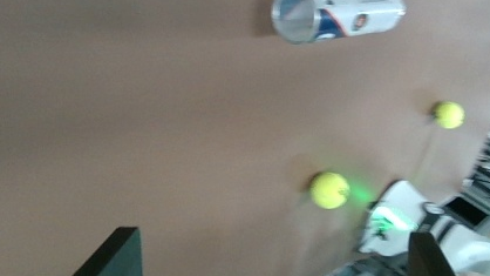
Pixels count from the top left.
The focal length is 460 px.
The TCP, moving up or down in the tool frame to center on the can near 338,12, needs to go 11.7 centimetres up.
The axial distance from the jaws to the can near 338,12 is 42.8 centimetres.
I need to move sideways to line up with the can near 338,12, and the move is 5.3 centimetres right.
